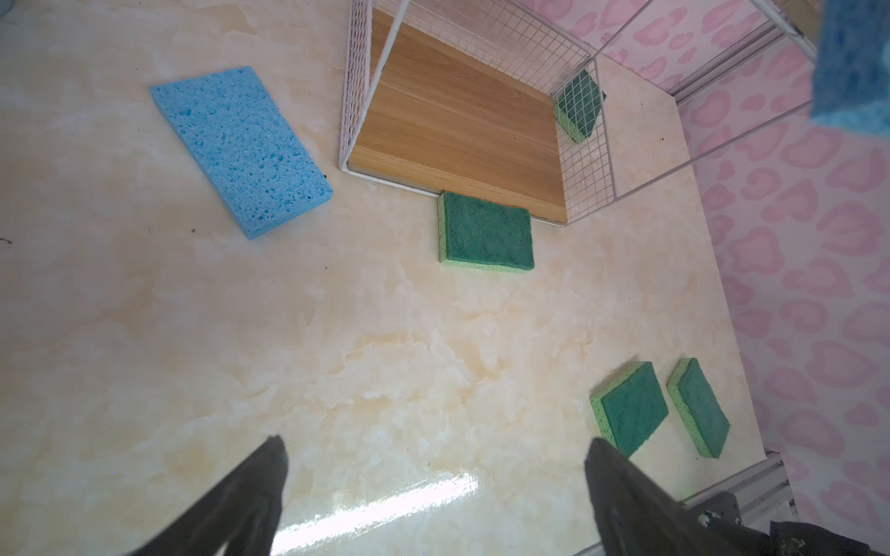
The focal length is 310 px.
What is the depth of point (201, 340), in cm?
21.9
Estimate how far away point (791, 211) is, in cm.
57.7
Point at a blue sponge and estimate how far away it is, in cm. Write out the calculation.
Pixel: (220, 110)
Opposite edges: (202, 168), (281, 116)
Span in the image = √((281 - 202)² + (168 - 116)²) = 95 px
Actual span ≈ 7.5 cm
Depth = focal length × actual span / span in the image = 310 × 7.5 / 95 = 24.5 cm
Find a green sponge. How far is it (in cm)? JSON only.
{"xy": [706, 421], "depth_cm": 45.0}
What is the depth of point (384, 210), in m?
0.308
